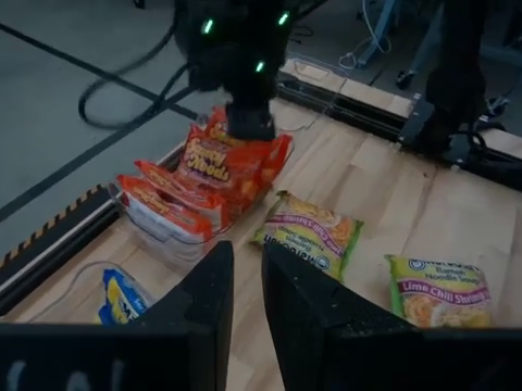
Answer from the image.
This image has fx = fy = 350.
From the tips of the fingers, how far is it to the yellow-green Maruchan packet at x=315, y=231?
A) 20.0 centimetres B) 41.4 centimetres
B) 41.4 centimetres
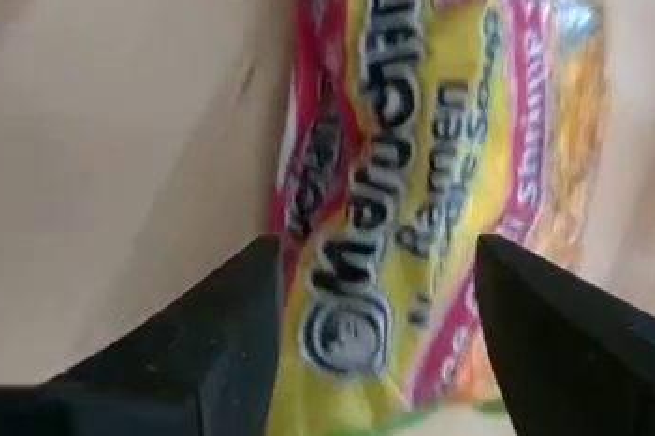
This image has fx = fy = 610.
From the tips of the fingers, how far is it to the yellow-green Maruchan packet?
A) 14.4 centimetres B) 7.3 centimetres C) 1.8 centimetres D) 3.7 centimetres
D) 3.7 centimetres
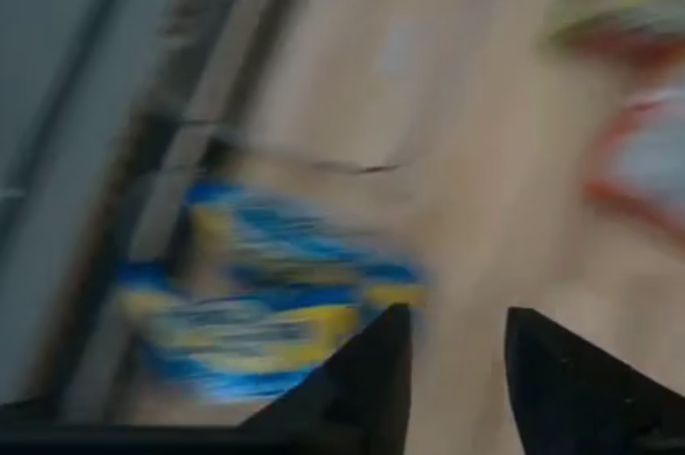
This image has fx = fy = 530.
From the tips of the fingers, how far is it to the blue-yellow packet at x=239, y=344?
A) 28.5 centimetres B) 57.4 centimetres C) 40.5 centimetres D) 20.1 centimetres
D) 20.1 centimetres
